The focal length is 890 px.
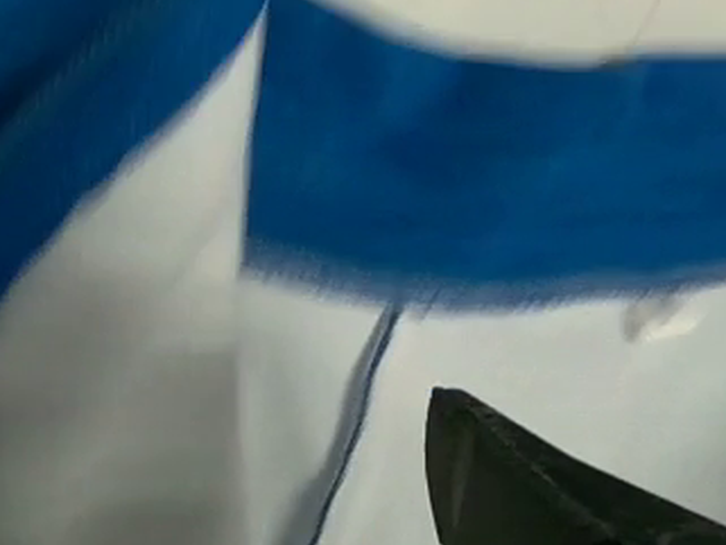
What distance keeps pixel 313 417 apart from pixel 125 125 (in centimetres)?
9.9

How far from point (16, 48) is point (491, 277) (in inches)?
5.74

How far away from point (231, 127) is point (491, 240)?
0.09 meters

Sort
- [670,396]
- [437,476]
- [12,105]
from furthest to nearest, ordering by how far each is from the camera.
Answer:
[670,396] > [12,105] > [437,476]

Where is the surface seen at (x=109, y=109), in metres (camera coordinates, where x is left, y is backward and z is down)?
(0.053, -0.183, -0.035)

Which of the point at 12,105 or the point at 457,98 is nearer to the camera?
the point at 12,105

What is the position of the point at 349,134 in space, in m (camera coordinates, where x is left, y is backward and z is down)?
(0.004, -0.233, -0.035)

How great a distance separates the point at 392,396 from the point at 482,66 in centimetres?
9.4

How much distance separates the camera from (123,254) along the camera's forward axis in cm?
19.2

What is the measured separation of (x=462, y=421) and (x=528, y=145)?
0.14 meters

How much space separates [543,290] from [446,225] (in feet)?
0.14

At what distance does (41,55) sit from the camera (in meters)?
0.18

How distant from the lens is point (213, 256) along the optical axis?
20.6 centimetres

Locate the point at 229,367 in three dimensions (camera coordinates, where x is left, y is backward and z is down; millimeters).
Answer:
(33, -214, 23)

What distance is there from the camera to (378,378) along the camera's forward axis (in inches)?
9.94

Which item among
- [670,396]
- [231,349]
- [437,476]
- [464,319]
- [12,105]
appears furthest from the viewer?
[670,396]

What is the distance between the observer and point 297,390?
24.0cm

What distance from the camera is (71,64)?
18.1cm

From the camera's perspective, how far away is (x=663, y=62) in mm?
281

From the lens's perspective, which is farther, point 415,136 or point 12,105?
point 415,136

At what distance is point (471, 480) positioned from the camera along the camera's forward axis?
0.13 meters

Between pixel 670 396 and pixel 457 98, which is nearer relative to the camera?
pixel 457 98

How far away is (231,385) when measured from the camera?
8.51 inches
